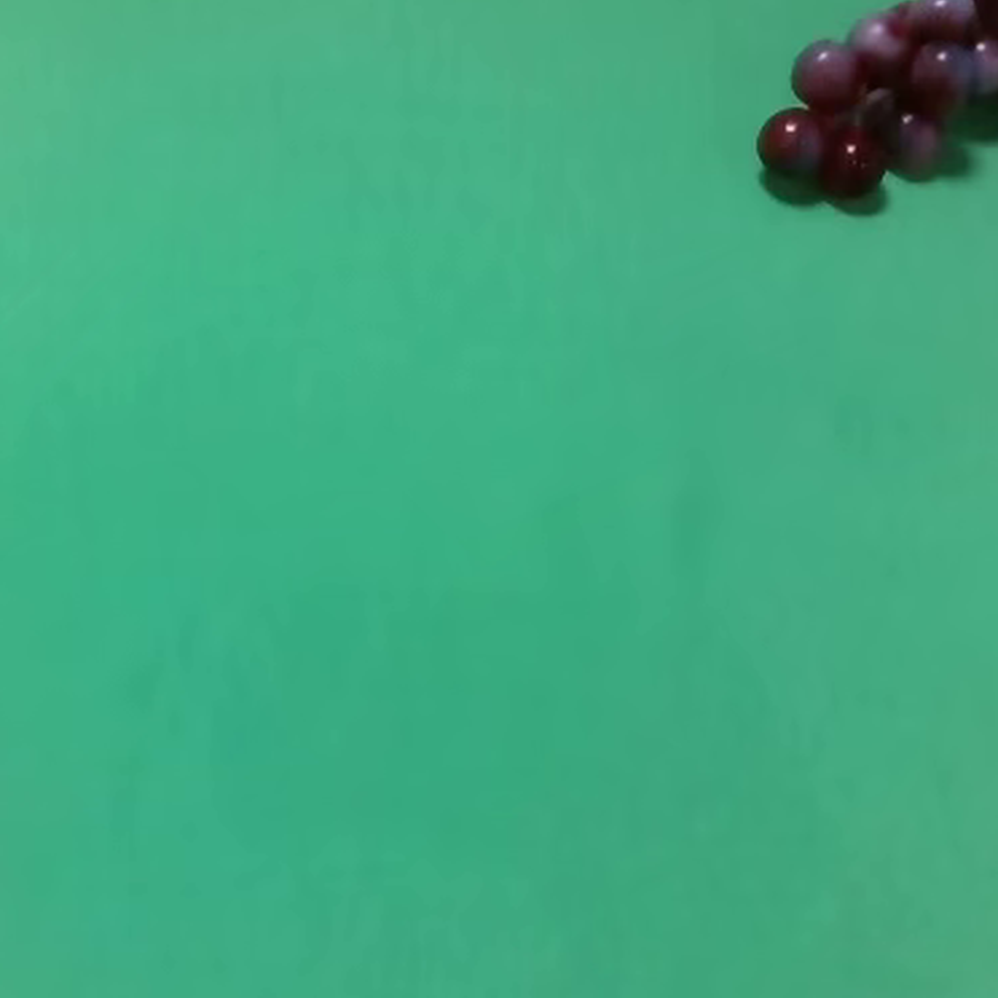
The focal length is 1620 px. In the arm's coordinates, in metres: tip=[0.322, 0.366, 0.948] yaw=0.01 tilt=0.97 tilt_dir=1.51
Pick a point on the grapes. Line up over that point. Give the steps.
Grapes: pixel (975, 49)
Going straight down, the gripper lands: below the image
Error right in the image ≈ 0.194 m
Error up in the image ≈ 0.314 m
Image right, in the arm's axes = (cos(yaw), sin(yaw)) = (cos(0.01), sin(0.01)) = (1.000, 0.010)
Image up, in the arm's axes = (-sin(yaw), cos(yaw)) = (-0.010, 1.000)
Move = error right × image right + error up × image up = 0.194 × (1.000, 0.010) + 0.314 × (-0.010, 1.000) = (0.191, 0.316) m
Goal = tip + move = (0.322, 0.366) + (0.191, 0.316) = (0.513, 0.682) m
Distance to move = √(0.191² + 0.316²) = 0.369 m
Lined up before the move (within 0.02 m)? 0.369 ≥ 0.02, so no
